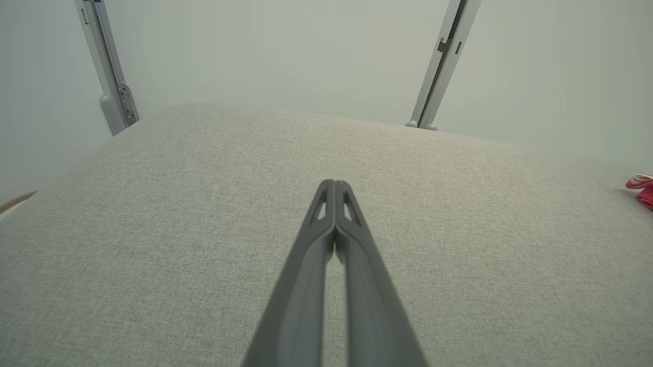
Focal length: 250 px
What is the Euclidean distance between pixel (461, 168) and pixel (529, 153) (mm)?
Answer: My estimate is 203 mm.
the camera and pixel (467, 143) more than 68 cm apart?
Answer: no
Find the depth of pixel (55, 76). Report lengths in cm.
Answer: It's about 54.5 cm away.
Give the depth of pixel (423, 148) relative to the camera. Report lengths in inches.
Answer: Its depth is about 16.0 in.
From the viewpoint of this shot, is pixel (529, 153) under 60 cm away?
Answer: yes
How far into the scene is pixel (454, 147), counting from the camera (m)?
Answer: Roughly 0.431 m from the viewpoint.
